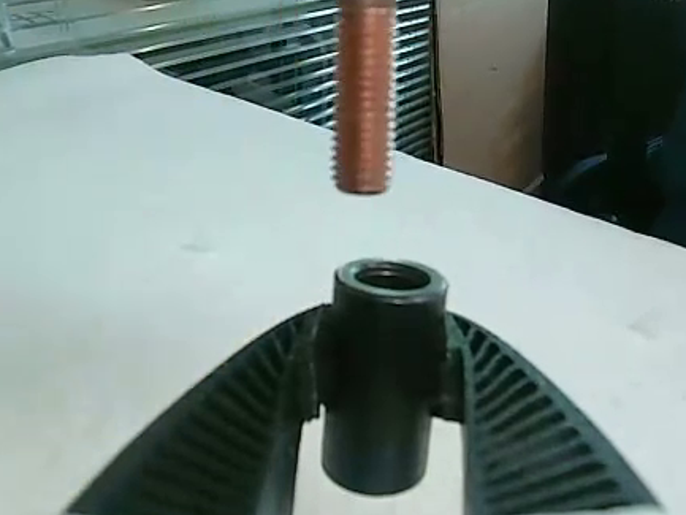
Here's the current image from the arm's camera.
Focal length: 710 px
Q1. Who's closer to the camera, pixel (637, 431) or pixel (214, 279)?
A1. pixel (637, 431)

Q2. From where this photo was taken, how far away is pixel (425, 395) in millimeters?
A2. 129 mm

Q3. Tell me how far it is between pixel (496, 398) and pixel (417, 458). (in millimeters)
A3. 36 mm

